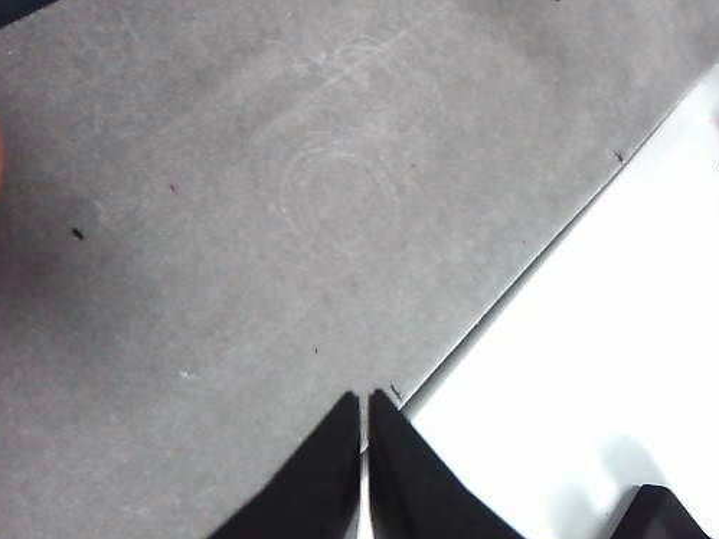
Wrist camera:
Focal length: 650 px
Question: Check whether the spot at (368, 20) lies at a greater depth than the spot at (206, 290). Reply YES or NO.
Answer: YES

Question: Check whether the spot at (350, 525) lies at a greater depth than the spot at (6, 358). Reply YES or NO.
Answer: NO

Question: Check whether the spot at (660, 322) lies at a greater depth than the spot at (113, 108). Reply YES or NO.
Answer: YES

Question: In this photo, does the spot at (310, 153) lie less than 200 millimetres from the point the shot was taken from? Reply YES or NO.
Answer: NO

Question: Please determine how far apart the spot at (6, 358) and the spot at (660, 322) are. Measure in mm. Spell it out.
Answer: Three hundred fifty-six millimetres

